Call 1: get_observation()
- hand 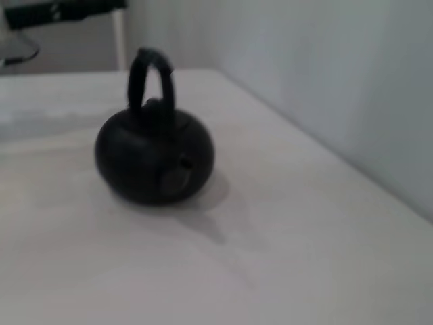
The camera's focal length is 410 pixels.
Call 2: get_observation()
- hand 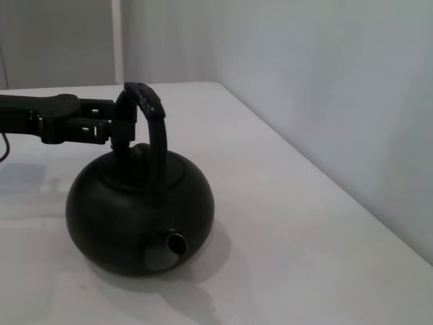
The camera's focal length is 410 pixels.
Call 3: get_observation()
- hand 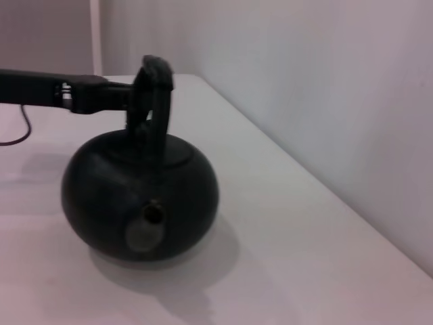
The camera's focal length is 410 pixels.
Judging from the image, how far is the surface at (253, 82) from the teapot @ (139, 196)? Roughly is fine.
15 inches.
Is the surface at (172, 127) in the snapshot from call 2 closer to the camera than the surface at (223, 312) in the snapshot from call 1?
No.
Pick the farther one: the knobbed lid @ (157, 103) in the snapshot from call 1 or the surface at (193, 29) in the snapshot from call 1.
The surface at (193, 29) in the snapshot from call 1.
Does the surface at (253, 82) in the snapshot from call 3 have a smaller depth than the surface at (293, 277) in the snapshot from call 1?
No.
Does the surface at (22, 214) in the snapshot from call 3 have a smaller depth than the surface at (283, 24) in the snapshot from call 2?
Yes.
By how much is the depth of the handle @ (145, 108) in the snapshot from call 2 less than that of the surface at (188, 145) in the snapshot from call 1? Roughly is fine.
4 inches.
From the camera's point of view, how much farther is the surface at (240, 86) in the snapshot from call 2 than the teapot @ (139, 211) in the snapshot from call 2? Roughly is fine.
16 inches.
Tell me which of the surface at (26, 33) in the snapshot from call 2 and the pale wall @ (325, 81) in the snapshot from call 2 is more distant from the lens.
The surface at (26, 33) in the snapshot from call 2.
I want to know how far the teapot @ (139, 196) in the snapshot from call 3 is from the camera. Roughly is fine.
12 inches.
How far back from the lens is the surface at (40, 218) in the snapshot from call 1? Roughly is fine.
16 inches.
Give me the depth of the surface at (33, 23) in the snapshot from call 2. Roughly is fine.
45 inches.
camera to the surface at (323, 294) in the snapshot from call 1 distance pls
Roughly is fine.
14 inches.
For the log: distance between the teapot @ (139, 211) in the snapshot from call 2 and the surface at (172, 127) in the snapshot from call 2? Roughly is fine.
12 inches.
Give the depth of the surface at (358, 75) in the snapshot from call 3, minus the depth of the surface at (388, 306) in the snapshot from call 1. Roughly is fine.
4 inches.
